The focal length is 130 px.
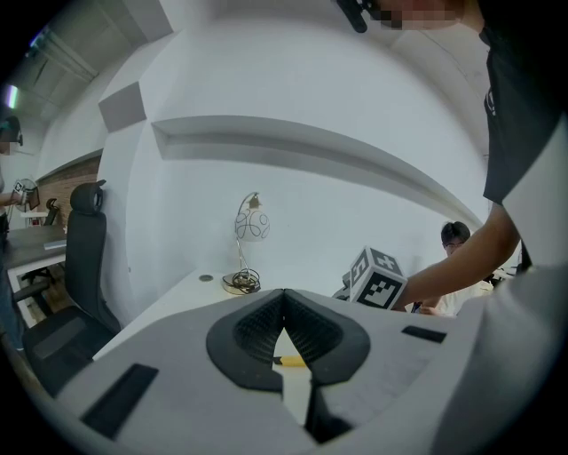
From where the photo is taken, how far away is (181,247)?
630mm

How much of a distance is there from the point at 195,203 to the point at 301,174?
564mm

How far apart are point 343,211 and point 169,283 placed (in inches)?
43.95

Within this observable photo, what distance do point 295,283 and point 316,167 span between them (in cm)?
63.9

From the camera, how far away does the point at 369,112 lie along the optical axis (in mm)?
495

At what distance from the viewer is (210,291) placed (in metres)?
0.48

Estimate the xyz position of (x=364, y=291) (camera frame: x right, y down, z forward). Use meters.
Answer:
(0.120, 0.097, 0.168)

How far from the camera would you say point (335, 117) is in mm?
482

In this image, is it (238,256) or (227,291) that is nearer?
(227,291)

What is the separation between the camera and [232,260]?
2.197ft

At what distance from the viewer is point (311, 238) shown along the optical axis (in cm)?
69.9

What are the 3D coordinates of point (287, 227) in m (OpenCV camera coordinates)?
(0.022, 0.006, 0.679)

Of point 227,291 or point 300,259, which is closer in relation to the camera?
point 227,291

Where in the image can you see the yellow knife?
[292,361]

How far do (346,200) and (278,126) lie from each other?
515 millimetres

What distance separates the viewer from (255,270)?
2.252ft

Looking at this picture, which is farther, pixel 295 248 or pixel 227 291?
pixel 295 248

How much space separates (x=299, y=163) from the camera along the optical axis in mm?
651
